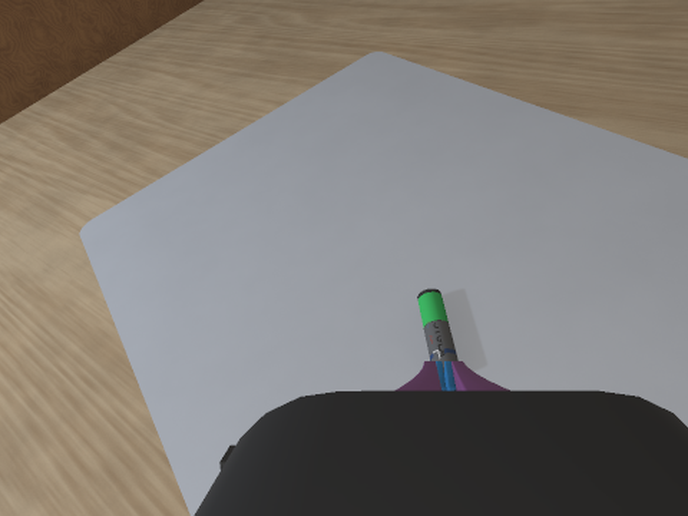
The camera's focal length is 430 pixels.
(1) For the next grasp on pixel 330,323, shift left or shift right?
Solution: Left.
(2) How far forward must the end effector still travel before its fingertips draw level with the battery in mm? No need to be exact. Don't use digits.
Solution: Eighty-eight millimetres.
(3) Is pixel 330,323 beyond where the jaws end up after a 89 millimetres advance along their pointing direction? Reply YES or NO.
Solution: YES.
